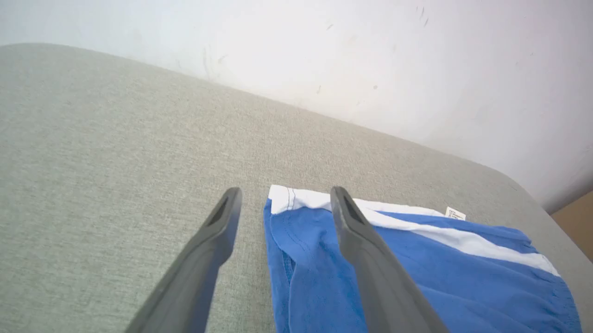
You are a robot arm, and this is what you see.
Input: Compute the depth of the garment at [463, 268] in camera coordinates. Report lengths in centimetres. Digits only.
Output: 21.5
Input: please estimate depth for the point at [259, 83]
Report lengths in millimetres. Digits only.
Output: 545
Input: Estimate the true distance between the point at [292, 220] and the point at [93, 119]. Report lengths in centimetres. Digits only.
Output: 24.1
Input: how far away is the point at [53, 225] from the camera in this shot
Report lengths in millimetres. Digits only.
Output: 157
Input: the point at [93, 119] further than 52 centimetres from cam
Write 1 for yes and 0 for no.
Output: 0
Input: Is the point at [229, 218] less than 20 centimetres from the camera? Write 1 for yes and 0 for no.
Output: 1
